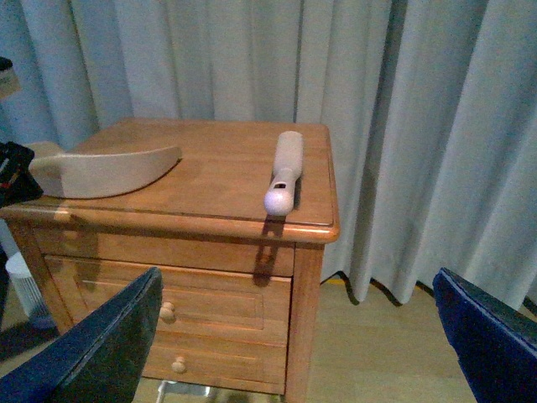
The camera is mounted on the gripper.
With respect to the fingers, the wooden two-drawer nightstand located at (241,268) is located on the left.
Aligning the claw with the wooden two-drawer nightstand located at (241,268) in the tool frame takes 1.8 in to the left and 9.1 in down.
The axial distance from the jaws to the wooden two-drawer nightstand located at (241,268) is 10.8 in.
